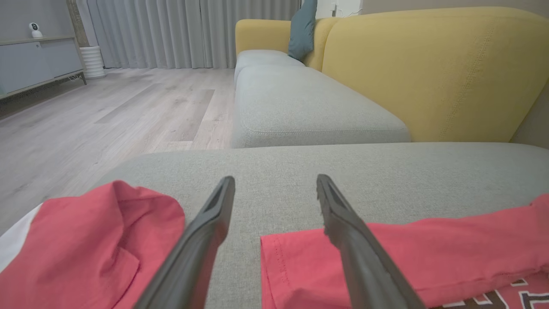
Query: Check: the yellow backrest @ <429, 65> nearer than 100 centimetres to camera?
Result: yep
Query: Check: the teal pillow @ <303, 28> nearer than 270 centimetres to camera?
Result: yep
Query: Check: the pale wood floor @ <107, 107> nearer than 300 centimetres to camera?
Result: yep
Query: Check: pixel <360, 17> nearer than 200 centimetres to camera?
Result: yep
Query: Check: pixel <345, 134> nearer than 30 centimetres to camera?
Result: nope
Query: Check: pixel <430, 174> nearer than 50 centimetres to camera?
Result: yep
